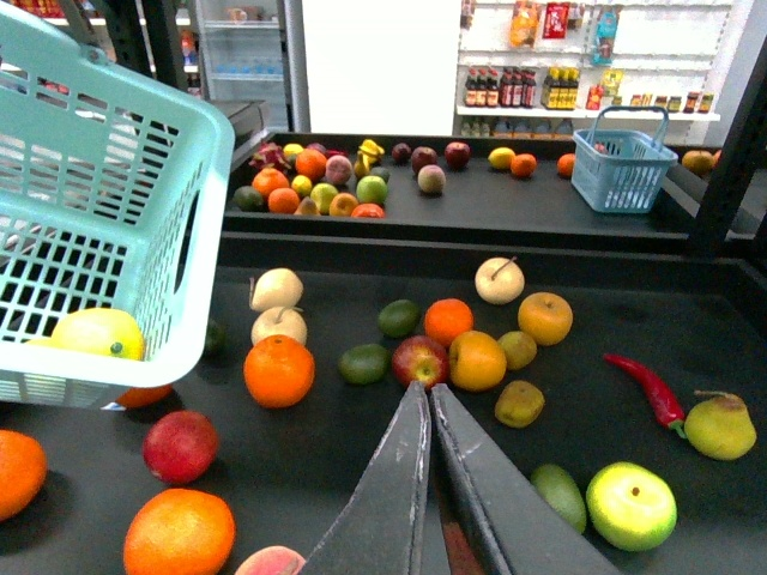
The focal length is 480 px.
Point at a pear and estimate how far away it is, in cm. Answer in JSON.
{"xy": [719, 427], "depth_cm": 56.9}
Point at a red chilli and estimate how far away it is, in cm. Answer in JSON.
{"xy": [646, 386], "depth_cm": 68.1}
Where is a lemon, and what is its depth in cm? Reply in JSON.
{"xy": [97, 333], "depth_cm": 37.8}
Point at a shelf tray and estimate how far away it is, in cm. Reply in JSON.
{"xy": [597, 219], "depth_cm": 127.1}
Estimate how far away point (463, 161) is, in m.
1.65
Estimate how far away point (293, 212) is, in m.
1.25
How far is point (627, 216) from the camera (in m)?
1.30
